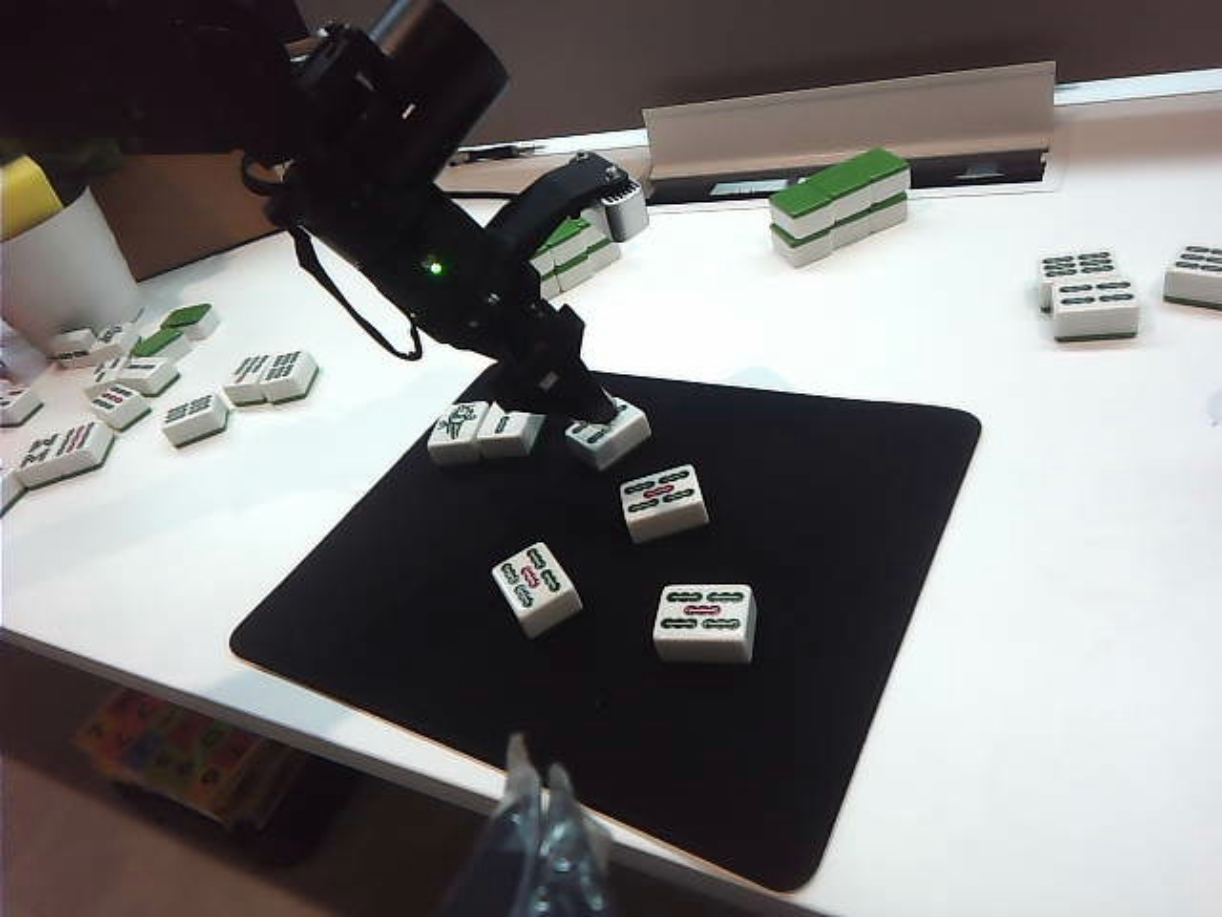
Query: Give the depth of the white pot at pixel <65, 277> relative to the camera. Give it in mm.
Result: 873
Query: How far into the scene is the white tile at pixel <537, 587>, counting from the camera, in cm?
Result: 44.6
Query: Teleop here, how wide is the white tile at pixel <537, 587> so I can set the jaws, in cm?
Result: 3.2
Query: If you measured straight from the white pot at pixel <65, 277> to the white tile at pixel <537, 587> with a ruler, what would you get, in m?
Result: 0.712
